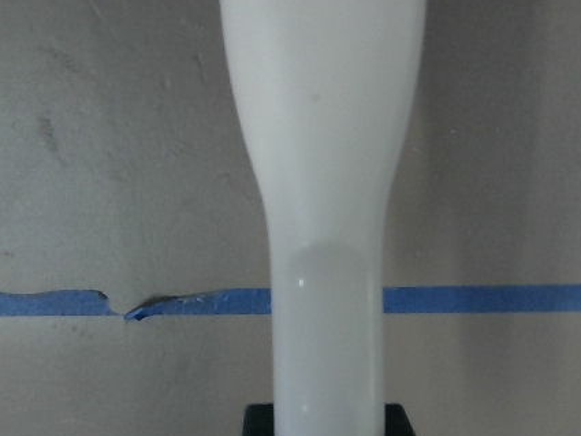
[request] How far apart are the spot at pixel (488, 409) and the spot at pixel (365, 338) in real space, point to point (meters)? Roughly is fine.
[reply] 0.11 meters
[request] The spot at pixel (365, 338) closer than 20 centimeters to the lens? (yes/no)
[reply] Yes
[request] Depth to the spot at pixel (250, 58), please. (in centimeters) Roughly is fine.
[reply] 12 centimeters
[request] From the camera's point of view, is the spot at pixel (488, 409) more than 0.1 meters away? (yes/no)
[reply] Yes
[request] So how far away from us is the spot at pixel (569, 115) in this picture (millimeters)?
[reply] 179 millimeters
